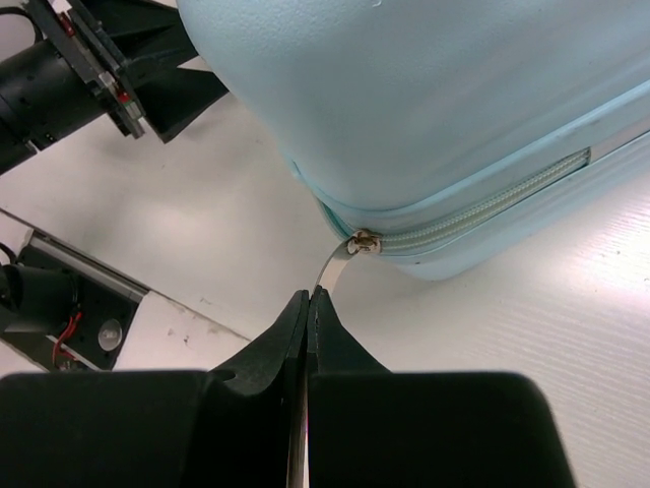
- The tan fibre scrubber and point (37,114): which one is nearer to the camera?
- not in the image
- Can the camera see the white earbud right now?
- no
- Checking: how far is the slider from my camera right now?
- 6.2in
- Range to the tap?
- not found
